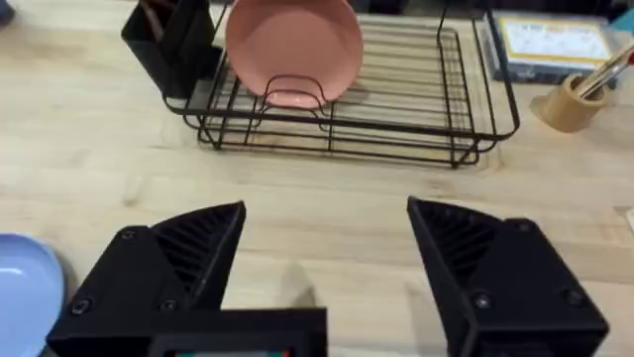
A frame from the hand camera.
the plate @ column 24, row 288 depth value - 15.2 inches
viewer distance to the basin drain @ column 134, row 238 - no basin drain in this image
